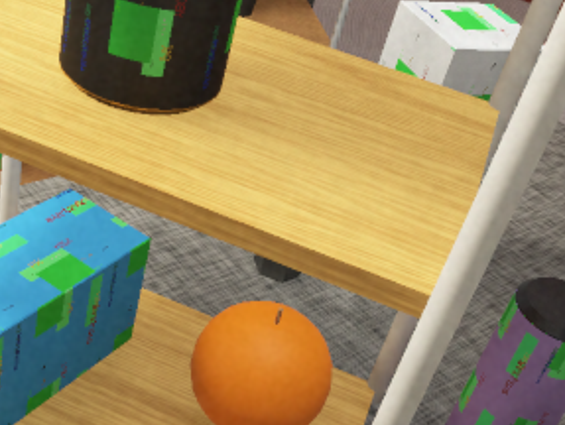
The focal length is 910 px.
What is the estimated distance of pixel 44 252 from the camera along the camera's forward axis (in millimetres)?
487

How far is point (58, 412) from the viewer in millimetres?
503

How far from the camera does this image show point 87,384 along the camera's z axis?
1.726 ft

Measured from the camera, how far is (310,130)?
408mm

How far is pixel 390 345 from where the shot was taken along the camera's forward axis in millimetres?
563

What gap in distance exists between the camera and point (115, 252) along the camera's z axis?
0.502 metres

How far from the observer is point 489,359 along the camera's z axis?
0.513 metres

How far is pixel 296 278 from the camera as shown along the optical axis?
67.8 centimetres

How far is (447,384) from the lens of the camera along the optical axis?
62.5 centimetres
